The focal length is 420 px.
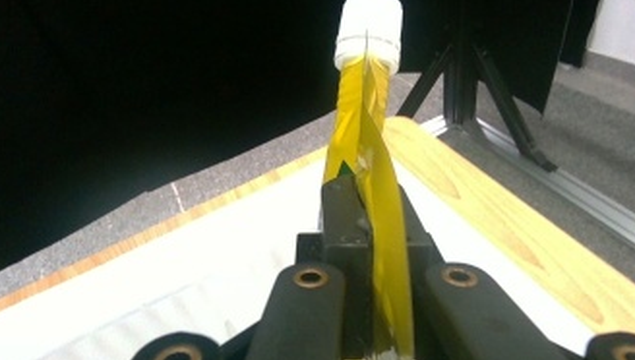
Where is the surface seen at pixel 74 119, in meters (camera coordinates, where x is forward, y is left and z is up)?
(1.053, 0.606, 0.152)

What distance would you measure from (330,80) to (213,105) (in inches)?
15.07

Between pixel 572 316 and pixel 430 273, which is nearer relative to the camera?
pixel 430 273

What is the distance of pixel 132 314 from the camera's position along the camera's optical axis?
0.217 metres

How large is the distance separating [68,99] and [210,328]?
3.241 feet

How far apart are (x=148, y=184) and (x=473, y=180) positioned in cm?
111.1

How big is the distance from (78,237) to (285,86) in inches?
32.48

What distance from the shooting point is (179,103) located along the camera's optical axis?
3.832 feet

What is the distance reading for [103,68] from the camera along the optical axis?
101.8cm

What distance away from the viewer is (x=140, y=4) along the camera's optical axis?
97.5 centimetres

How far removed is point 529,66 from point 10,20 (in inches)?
49.56

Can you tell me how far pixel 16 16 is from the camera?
0.880m

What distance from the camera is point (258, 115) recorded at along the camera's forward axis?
4.331 feet

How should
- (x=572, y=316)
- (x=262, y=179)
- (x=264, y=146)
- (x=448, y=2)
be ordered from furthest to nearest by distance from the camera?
1. (x=264, y=146)
2. (x=448, y=2)
3. (x=262, y=179)
4. (x=572, y=316)

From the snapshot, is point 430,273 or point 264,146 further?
point 264,146

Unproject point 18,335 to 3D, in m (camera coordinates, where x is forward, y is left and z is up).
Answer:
(0.336, 0.240, -0.125)

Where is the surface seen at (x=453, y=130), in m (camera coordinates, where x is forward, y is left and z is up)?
(1.495, -0.486, 0.175)

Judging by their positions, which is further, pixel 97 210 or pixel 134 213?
pixel 134 213

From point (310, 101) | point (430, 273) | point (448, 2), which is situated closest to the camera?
point (430, 273)

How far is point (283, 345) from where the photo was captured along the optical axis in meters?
0.056

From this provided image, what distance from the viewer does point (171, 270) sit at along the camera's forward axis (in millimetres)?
363

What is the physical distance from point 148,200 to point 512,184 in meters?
1.169

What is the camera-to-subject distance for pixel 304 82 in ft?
4.350
